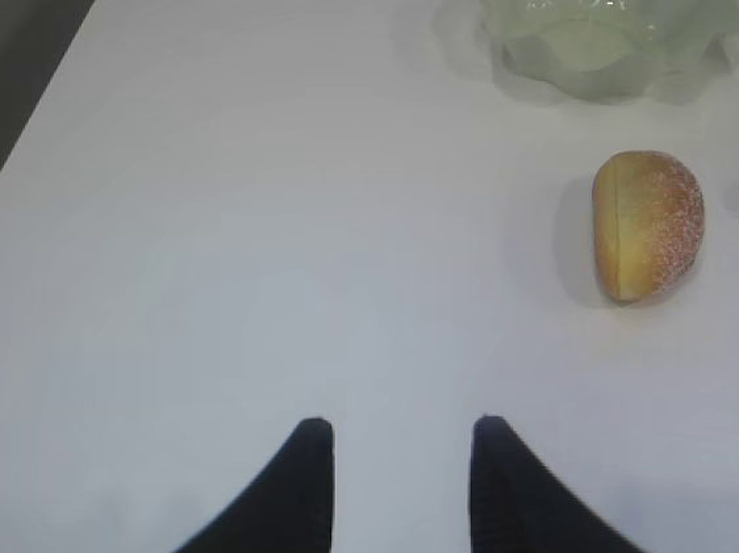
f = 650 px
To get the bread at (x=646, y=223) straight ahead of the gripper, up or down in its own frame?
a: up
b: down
b

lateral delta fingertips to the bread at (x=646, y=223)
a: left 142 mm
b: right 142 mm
b

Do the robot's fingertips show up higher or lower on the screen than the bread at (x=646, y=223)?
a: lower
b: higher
a

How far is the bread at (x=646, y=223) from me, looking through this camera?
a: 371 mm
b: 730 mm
a

